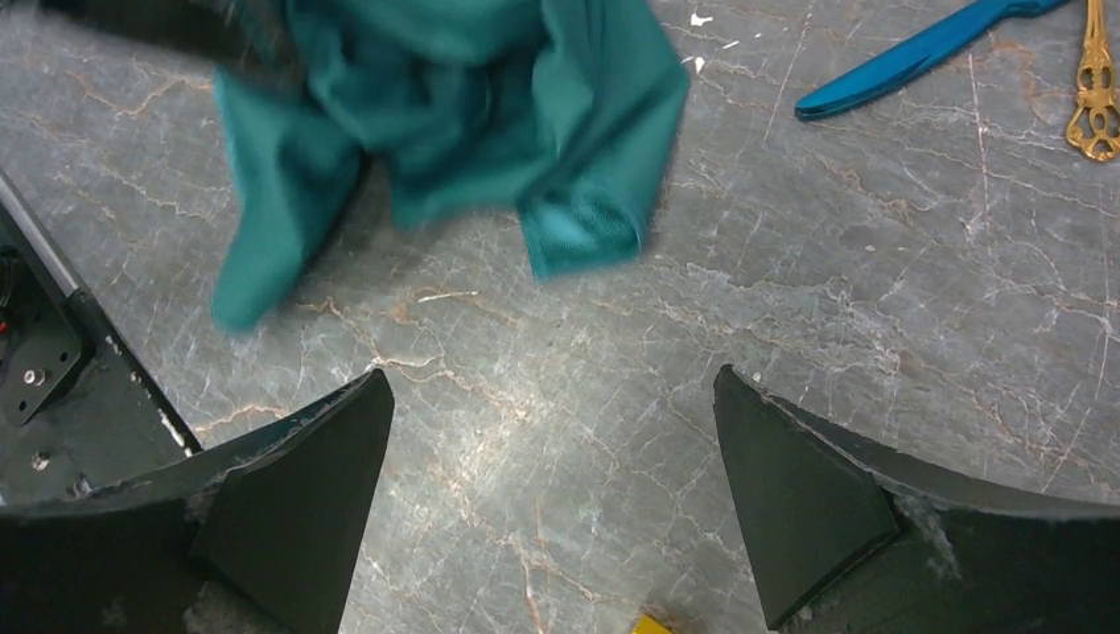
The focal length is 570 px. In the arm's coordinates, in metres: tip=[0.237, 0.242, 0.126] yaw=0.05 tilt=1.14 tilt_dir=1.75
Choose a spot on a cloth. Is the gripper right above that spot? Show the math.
Cloth: at (511, 98)
Spot straight below the gripper: (624, 415)
Error right in the picture ≈ -0.050 m
Error up in the picture ≈ 0.161 m
Picture right, in the arm's axes = (cos(yaw), sin(yaw)) = (cos(0.05), sin(0.05)) = (0.999, 0.050)
Picture up, in the arm's axes = (-sin(yaw), cos(yaw)) = (-0.050, 0.999)
Move = error right · picture right + error up · picture up = -0.050 · (0.999, 0.050) + 0.161 · (-0.050, 0.999) = (-0.058, 0.158) m
New position = tip + move = (0.237, 0.242) + (-0.058, 0.158) = (0.179, 0.400) m
Length of the move = √((-0.058)² + 0.158²) = 0.168 m
Lined up (within 0.02 m)? 0.168 ≥ 0.02, so no
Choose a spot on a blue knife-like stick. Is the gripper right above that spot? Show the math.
Blue knife-like stick: at (888, 71)
Spot straight below the gripper: (624, 415)
Error right in the picture ≈ 0.124 m
Error up in the picture ≈ 0.146 m
Picture right, in the arm's axes = (cos(yaw), sin(yaw)) = (cos(0.05), sin(0.05)) = (0.999, 0.050)
Picture up, in the arm's axes = (-sin(yaw), cos(yaw)) = (-0.050, 0.999)
Move = error right · picture right + error up · picture up = 0.124 · (0.999, 0.050) + 0.146 · (-0.050, 0.999) = (0.117, 0.152) m
New position = tip + move = (0.237, 0.242) + (0.117, 0.152) = (0.354, 0.394) m
Length of the move = √(0.117² + 0.152²) = 0.192 m
Lined up (within 0.02 m)? 0.192 ≥ 0.02, so no
